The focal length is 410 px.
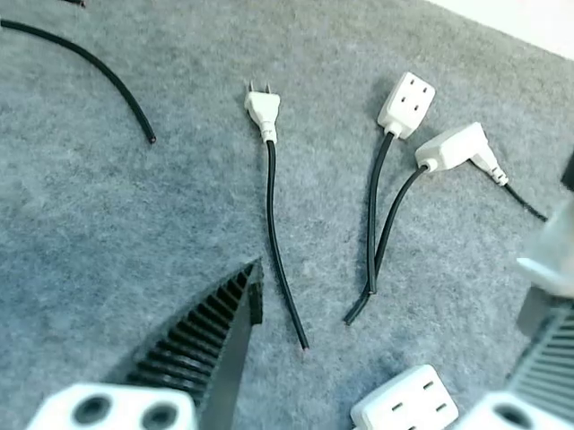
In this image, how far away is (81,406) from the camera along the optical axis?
0.235 feet

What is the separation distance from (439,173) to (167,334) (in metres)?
0.235

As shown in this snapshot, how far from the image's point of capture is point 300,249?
0.252 metres

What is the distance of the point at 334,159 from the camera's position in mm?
284

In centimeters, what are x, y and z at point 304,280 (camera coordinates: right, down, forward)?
(1.6, 4.2, 24.1)

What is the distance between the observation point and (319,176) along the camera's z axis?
27.8cm

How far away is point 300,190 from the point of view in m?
0.273

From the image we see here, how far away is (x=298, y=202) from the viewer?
0.269 meters

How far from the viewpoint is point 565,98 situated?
307 mm

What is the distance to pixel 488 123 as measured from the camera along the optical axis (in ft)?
0.981

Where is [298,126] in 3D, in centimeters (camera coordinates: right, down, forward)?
(1.5, -6.0, 29.6)
